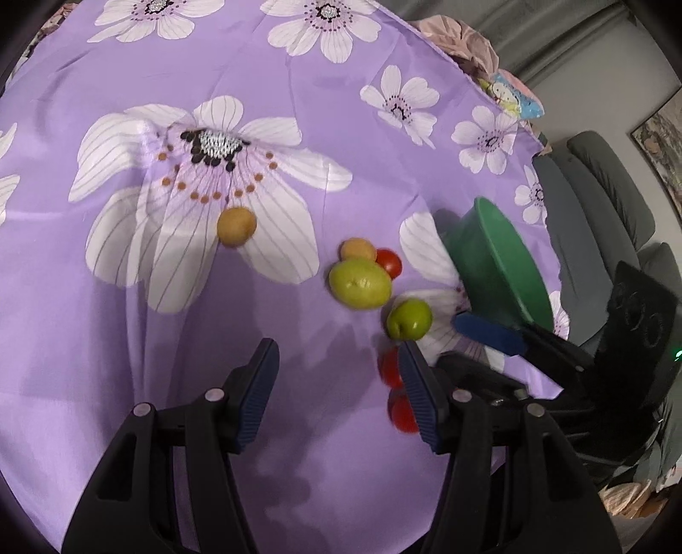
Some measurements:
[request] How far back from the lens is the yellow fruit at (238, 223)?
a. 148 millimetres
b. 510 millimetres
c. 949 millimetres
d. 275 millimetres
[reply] a
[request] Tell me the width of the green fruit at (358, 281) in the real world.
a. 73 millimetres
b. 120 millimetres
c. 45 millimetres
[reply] c
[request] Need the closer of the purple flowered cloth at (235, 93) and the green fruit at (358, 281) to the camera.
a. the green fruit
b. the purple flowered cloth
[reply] a
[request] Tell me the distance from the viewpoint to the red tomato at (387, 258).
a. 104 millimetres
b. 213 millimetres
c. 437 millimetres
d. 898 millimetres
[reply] b
